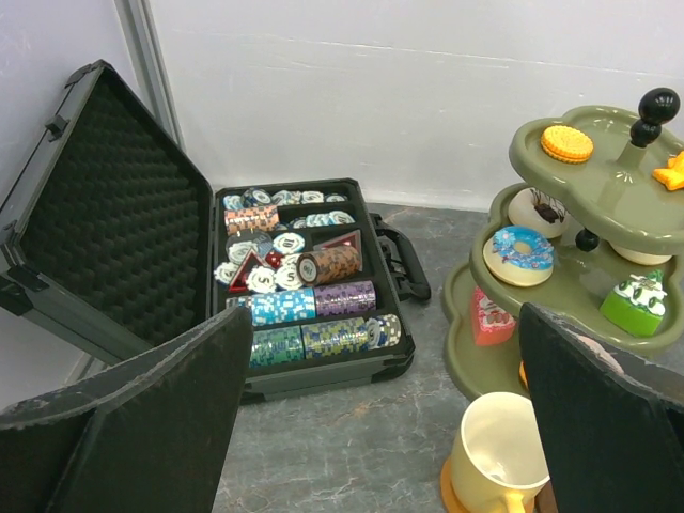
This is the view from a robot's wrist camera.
<question>Not the length, the width: how wide is the blue donut? In centimetres, please. No need to be exact. Leave out the unit.</question>
<answer>6</answer>
